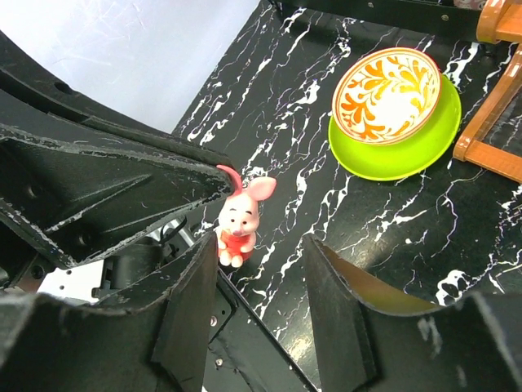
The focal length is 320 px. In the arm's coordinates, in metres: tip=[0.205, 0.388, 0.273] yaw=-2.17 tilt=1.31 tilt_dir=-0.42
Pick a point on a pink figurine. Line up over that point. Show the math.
Pink figurine: pixel (240, 215)
Spot straight below the gripper: (392, 290)
Offset right in the image ≈ -0.006 m
Offset up in the image ≈ 0.012 m
Image right, in the arm's axes = (cos(yaw), sin(yaw)) = (cos(-2.17), sin(-2.17)) = (-0.564, -0.826)
Image up, in the arm's axes = (-sin(yaw), cos(yaw)) = (0.826, -0.564)
Move = offset right × image right + offset up × image up = -0.006 × (-0.564, -0.826) + 0.012 × (0.826, -0.564) = (0.013, -0.002) m
Target = tip + move = (0.205, 0.388) + (0.013, -0.002) = (0.218, 0.386) m
Length of the move = √(0.013² + (-0.002)²) = 0.013 m
Lined up before moving (within 0.02 m)? 0.013 < 0.02, so yes
